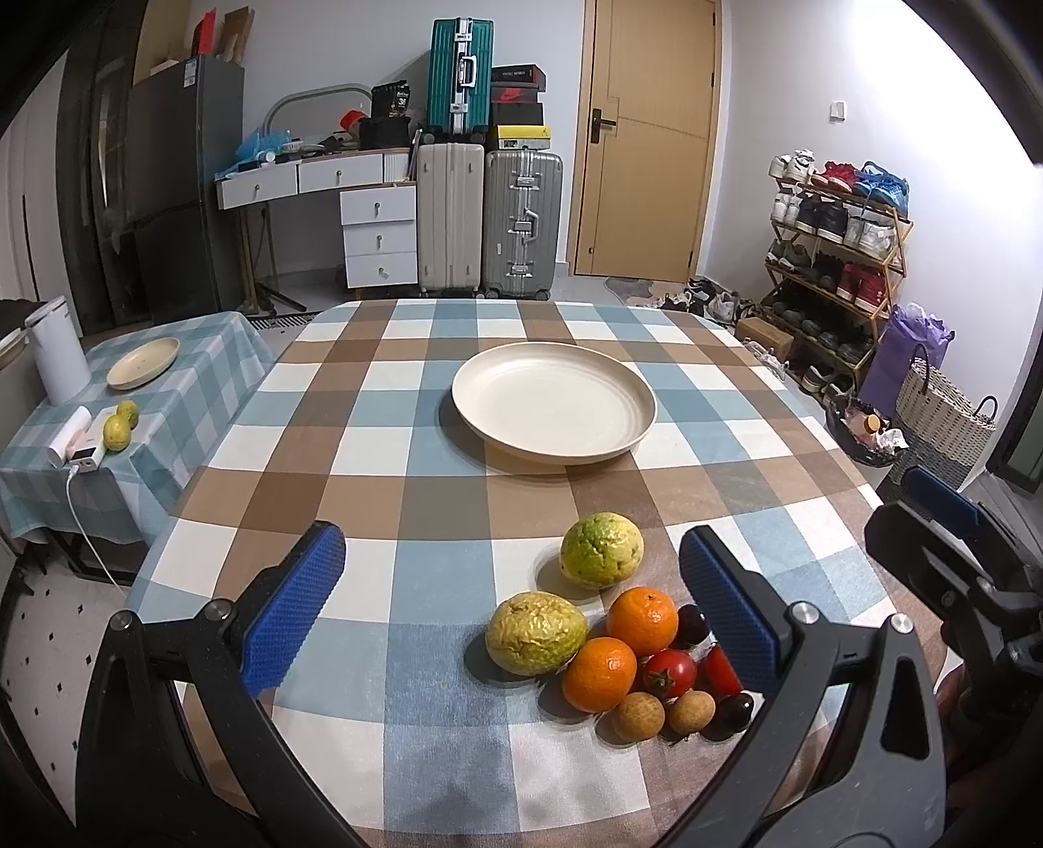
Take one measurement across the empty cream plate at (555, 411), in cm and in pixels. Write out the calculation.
Real span ~ 19.5 cm
Edge pixels: (452, 380), (649, 431)
Span in pixels = sqrt((649 - 452)**2 + (431 - 380)**2) = 203 px
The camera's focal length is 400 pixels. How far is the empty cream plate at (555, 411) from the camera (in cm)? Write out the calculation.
Depth = focal length * real span / span in pixels = 400 * 19.5 / 203 = 38.4 cm
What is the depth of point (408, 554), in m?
0.253
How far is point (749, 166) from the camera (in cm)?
182.3
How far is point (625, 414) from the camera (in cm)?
39.6
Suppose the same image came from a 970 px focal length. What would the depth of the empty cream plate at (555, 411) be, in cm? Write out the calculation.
Depth = focal length * real span / span in pixels = 970 * 19.5 / 203 = 93.2 cm
